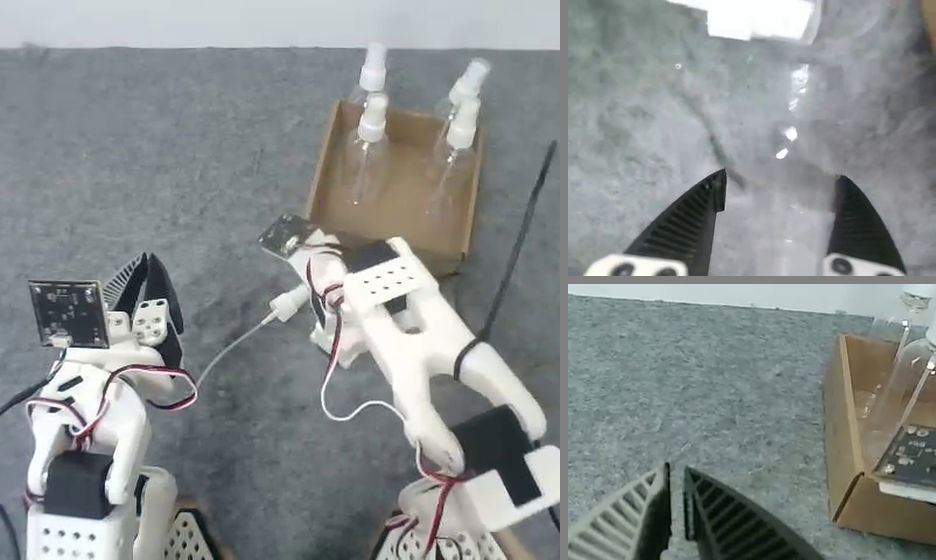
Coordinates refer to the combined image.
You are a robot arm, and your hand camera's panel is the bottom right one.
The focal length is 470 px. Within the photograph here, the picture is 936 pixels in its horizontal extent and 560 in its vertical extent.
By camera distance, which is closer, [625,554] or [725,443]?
[625,554]

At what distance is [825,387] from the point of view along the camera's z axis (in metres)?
0.49

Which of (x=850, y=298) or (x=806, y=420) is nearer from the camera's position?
(x=806, y=420)

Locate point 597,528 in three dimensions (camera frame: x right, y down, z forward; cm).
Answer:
(-3.2, 2.2, 9.8)

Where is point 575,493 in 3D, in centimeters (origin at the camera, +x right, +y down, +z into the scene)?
(-13.4, 5.4, 35.2)

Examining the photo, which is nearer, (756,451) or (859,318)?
(756,451)

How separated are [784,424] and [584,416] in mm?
181

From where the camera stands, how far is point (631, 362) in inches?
18.40

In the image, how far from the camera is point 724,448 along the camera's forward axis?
1.348 feet

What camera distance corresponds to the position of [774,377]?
0.49 metres

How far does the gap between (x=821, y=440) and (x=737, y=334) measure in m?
0.17

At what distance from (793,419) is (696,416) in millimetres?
93

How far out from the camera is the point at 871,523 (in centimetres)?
34.6

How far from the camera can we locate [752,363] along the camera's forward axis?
503mm

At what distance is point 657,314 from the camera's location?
1.762 feet

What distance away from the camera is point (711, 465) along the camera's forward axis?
0.41 m

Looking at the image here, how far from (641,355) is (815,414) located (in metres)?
0.19
